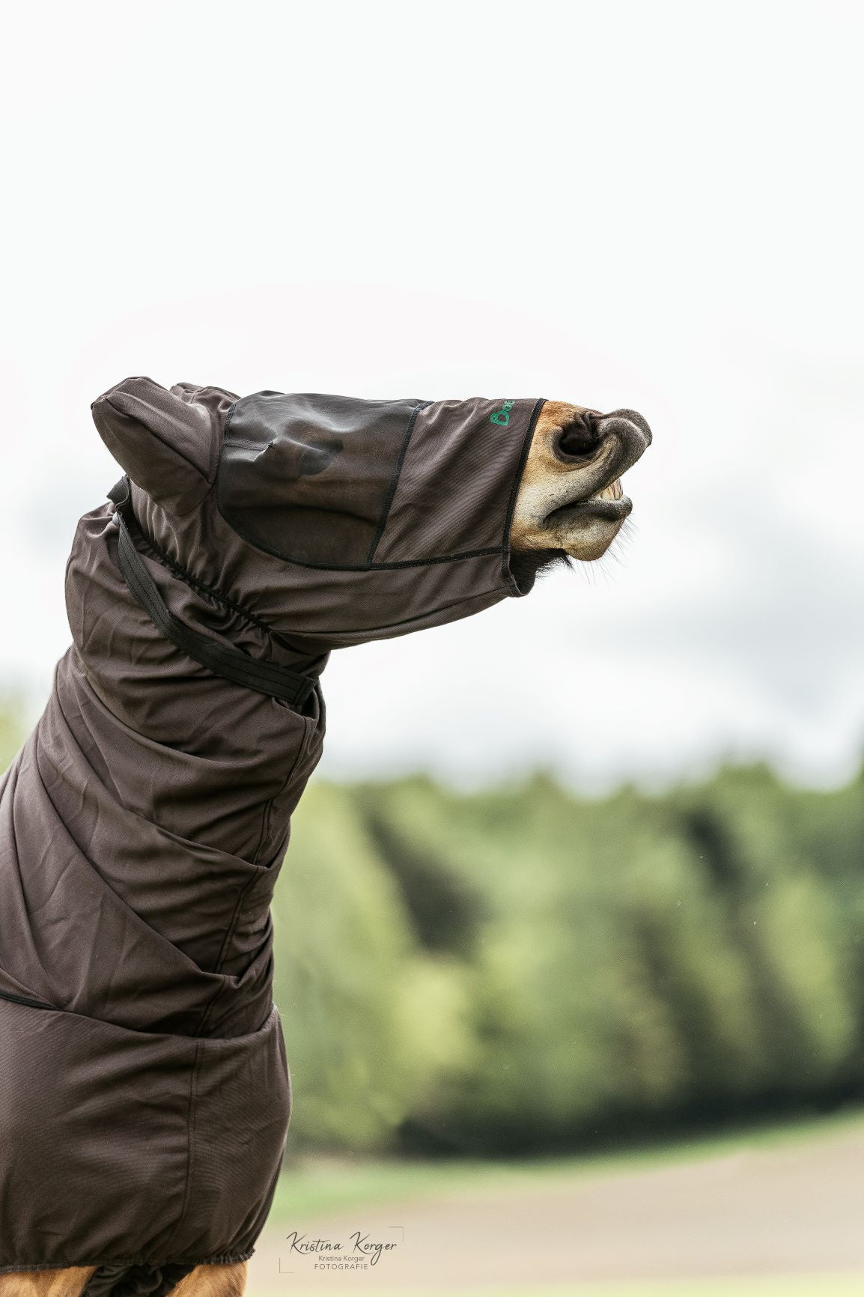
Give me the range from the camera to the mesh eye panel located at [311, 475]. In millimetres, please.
Roughly 2247 millimetres.

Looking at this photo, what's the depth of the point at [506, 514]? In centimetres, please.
Roughly 221.4 centimetres.

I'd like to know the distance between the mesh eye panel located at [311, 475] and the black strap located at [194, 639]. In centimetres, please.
Roughly 24.8 centimetres.

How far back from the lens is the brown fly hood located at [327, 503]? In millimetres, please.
Roughly 2258 millimetres.

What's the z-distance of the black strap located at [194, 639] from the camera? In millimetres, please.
Roughly 2293 millimetres.

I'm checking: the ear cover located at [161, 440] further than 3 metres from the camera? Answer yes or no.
No.

